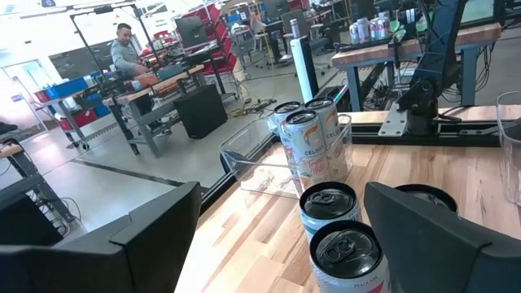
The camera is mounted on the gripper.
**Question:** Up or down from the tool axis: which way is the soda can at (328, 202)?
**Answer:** down

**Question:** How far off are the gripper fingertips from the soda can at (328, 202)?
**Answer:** 15.1 cm

